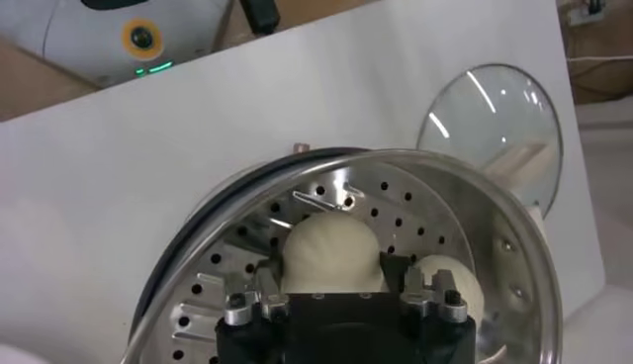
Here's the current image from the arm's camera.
So how far away from us is the surface at (x=438, y=95) in this picture?

around 44.8 centimeters

Which is the more distant of the surface at (x=23, y=338) and the surface at (x=213, y=206)?

the surface at (x=23, y=338)

How far from the surface at (x=282, y=123) is the surface at (x=613, y=86)?

around 136.3 centimeters

Distance between the surface at (x=438, y=95) and the surface at (x=562, y=150) please

around 26.3 centimeters

